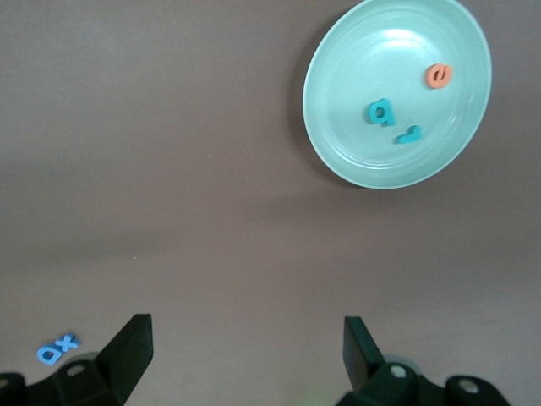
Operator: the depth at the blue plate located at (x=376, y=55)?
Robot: Approx. 13.4 inches
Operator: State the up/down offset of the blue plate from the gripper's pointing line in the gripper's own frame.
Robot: Up: 7.6 inches
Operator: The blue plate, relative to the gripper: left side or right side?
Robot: Right
